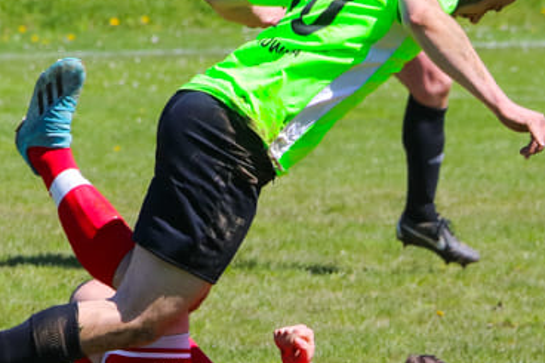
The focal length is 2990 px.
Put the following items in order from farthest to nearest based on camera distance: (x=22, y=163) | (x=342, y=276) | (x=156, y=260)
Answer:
(x=22, y=163) → (x=342, y=276) → (x=156, y=260)

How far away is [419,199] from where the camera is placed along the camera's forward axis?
16457mm

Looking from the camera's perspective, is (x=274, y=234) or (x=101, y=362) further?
(x=274, y=234)

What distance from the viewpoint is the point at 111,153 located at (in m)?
25.4

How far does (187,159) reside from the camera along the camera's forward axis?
28.9 feet

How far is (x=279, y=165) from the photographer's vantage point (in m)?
9.08

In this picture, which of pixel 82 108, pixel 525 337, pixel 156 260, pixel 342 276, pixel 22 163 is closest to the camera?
pixel 156 260

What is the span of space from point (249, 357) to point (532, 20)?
3378 centimetres

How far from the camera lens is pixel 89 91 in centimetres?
3254

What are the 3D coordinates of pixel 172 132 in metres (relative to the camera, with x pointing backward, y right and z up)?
(-8.90, -0.30, 0.15)

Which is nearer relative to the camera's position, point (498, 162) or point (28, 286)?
point (28, 286)

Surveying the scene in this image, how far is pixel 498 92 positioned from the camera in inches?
344

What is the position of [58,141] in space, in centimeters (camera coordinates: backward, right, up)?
(-1002, -72, 13)

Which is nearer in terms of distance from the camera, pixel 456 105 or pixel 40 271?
pixel 40 271

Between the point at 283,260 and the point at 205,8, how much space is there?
27.8 metres

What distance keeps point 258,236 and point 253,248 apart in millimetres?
847

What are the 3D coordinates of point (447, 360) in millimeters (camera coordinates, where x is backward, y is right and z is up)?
(-12652, 740, -757)

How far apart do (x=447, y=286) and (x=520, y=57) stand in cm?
2299

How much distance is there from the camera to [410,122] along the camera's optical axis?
16.8m

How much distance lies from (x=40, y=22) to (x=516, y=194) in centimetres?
2175

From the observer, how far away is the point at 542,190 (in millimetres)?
22422

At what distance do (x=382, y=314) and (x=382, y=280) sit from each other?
1663 mm

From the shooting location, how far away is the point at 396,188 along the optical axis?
2262cm
